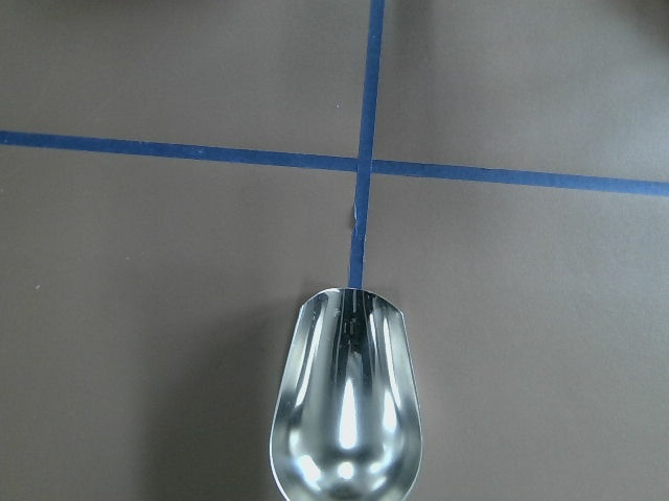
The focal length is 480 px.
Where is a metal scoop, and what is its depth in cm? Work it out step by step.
Location: (347, 437)
Endpoints: (279, 394), (415, 394)
Apparent span = 415 - 279 = 136 px
True span ≈ 9.0 cm
Depth = focal length · true span / apparent span = 480 · 9.0 / 136 = 31.8 cm
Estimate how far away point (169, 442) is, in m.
0.34
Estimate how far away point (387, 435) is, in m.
0.32
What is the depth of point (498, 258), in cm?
34.8
